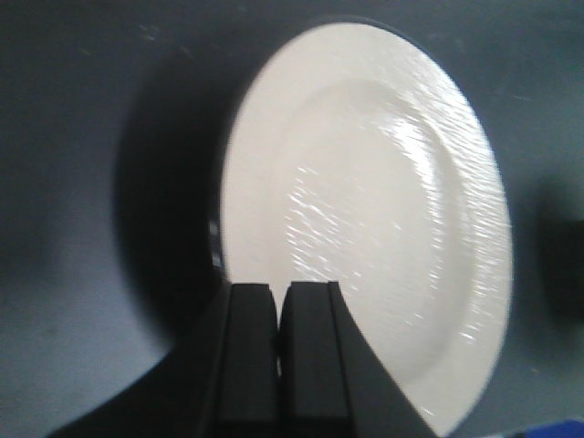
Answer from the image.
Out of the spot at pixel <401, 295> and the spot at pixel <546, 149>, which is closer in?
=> the spot at pixel <401, 295>
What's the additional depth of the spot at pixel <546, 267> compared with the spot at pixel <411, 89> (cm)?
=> 14.6 cm
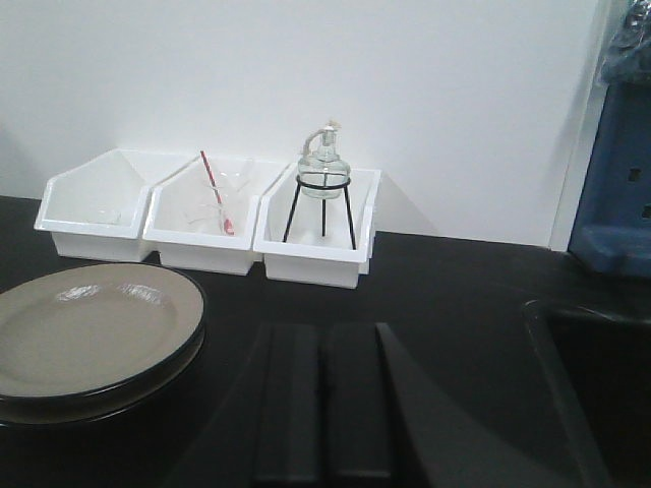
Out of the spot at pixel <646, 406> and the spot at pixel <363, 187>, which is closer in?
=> the spot at pixel <646, 406>
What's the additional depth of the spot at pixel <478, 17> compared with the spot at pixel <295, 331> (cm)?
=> 62.9 cm
